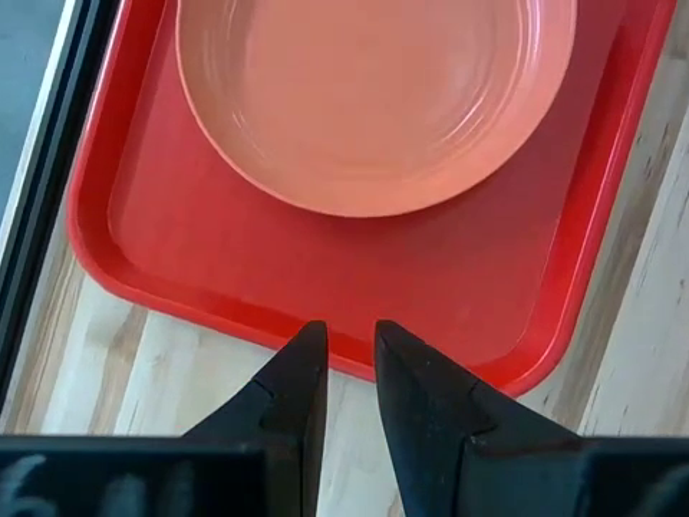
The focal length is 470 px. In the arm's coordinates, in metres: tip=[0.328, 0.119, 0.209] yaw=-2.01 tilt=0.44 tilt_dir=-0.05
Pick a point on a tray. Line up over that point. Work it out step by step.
Tray: pixel (468, 267)
Going straight down, the gripper lands at: (383, 307)
Offset right in the image ~ 0.057 m
Offset up in the image ~ 0.027 m
Image right, in the arm's axes = (cos(yaw), sin(yaw)) = (cos(-2.01), sin(-2.01)) = (-0.425, -0.905)
Image up, in the arm's axes = (-sin(yaw), cos(yaw)) = (0.905, -0.425)
Move = offset right * image right + offset up * image up = 0.057 * (-0.425, -0.905) + 0.027 * (0.905, -0.425) = (0.000, -0.063) m
Goal = tip + move = (0.328, 0.119) + (0.000, -0.063) = (0.328, 0.056) m
Distance to move = sqrt(0.000**2 + (-0.063)**2) = 0.063 m
Lined up before the move (within 0.02 m)? 0.063 >= 0.02, so no
